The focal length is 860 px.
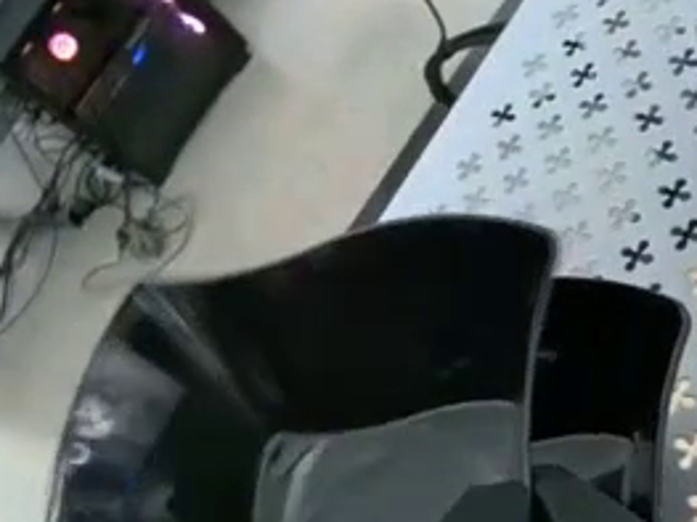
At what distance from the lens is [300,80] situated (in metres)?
2.173

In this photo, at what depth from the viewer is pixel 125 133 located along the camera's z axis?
2263 mm

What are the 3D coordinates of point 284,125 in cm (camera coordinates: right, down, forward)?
(-14.6, -31.8, 212.1)

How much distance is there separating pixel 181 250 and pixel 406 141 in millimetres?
634

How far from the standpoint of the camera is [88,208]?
2463 mm

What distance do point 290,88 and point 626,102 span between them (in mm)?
2031

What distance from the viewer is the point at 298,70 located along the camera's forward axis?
2.200m

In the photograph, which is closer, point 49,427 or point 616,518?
point 616,518

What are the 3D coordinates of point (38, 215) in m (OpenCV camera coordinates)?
(-0.866, -0.119, 2.541)

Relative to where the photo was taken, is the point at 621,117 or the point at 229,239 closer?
the point at 621,117

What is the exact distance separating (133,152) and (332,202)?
67.4cm

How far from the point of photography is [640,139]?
19.2cm

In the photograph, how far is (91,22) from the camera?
2190mm

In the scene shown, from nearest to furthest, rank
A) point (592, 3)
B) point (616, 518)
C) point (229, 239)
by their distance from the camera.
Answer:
point (616, 518), point (592, 3), point (229, 239)

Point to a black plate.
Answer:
[298, 457]

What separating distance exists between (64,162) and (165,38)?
0.484 meters

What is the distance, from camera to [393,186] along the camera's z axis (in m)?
1.785

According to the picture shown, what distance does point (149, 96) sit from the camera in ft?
7.450
